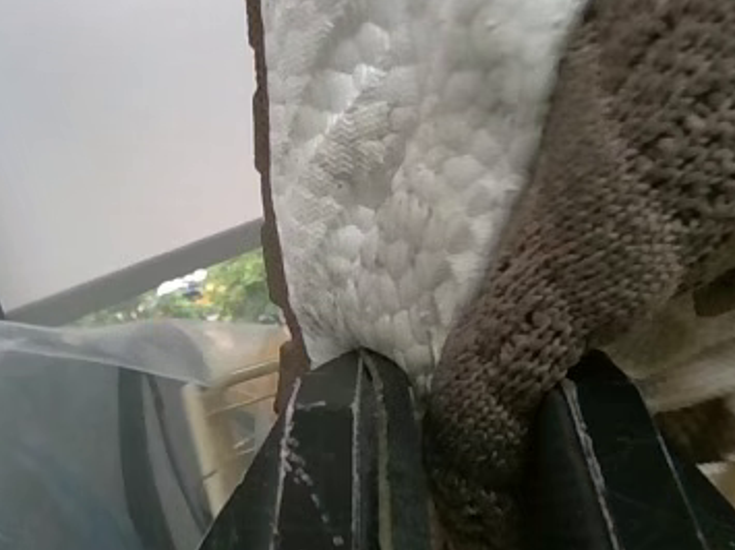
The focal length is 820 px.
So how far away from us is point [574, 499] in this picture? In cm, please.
6.6 cm
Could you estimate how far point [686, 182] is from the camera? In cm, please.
6.7 cm
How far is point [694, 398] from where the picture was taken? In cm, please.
8.9 cm
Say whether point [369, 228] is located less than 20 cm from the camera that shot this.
Yes
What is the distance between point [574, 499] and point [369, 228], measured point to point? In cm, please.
4.0 cm
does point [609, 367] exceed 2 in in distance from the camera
Yes
